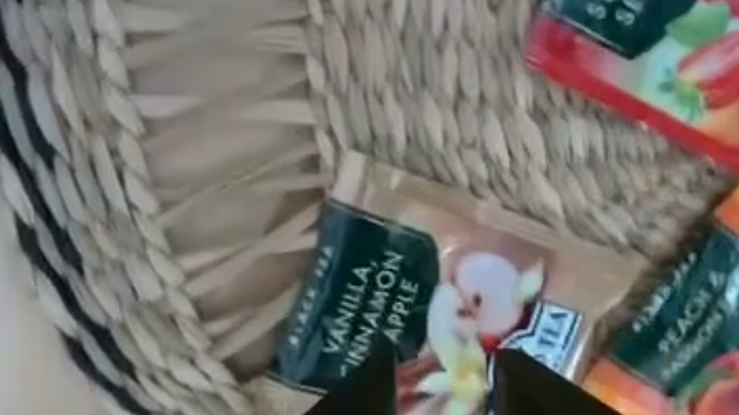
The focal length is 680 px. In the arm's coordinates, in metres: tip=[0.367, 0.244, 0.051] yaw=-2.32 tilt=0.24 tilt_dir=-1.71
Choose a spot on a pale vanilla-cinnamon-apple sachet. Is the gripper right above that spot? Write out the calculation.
Pale vanilla-cinnamon-apple sachet: at (437, 313)
Going straight down, the gripper lands at: (395, 312)
Error right in the picture ≈ 0.010 m
Error up in the picture ≈ 0.000 m
Picture right, in the arm's axes = (cos(yaw), sin(yaw)) = (cos(-2.32), sin(-2.32)) = (-0.681, -0.732)
Picture up, in the arm's axes = (-sin(yaw), cos(yaw)) = (0.732, -0.681)
Move = error right * picture right + error up * picture up = 0.010 * (-0.681, -0.732) + 0.000 * (0.732, -0.681) = (-0.007, -0.007) m
Goal = tip + move = (0.367, 0.244) + (-0.007, -0.007) = (0.360, 0.237) m
Length of the move = sqrt((-0.007)^2 + (-0.007)^2) = 0.010 m
Lined up (within 0.02 m)? 0.010 < 0.02, so yes
